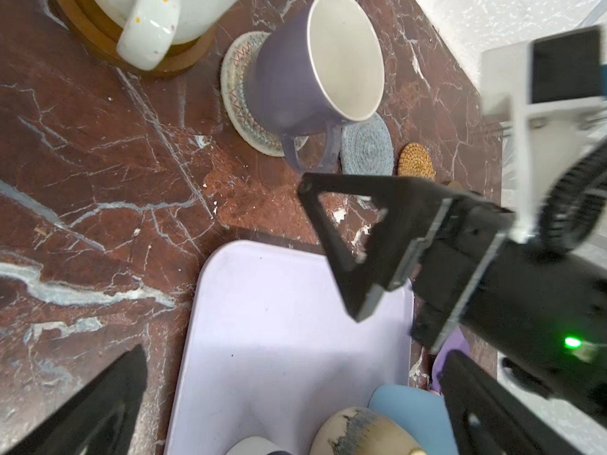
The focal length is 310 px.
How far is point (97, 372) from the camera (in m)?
0.188
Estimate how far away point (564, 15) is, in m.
0.528
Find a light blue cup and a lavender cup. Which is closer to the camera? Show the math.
Light blue cup: at (413, 407), depth ~ 31.8 cm
Lavender cup: at (313, 87), depth ~ 20.1 cm
Comparison: 20.1 < 31.8
Answer: lavender cup
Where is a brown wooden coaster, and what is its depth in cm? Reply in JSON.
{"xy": [92, 25], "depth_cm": 18.8}
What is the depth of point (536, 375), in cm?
13.4
